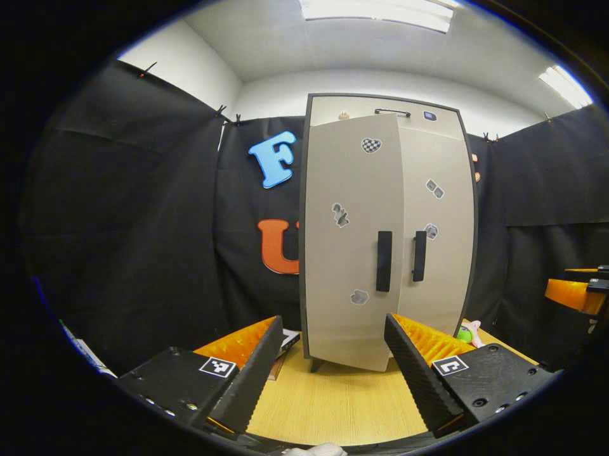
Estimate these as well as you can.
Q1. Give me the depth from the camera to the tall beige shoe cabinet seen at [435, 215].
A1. 411 millimeters

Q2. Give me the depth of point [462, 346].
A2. 69 millimeters

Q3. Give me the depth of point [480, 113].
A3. 952 millimeters

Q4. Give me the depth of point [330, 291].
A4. 455 millimeters

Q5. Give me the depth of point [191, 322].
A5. 777 millimeters

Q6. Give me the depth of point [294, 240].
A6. 1006 millimeters

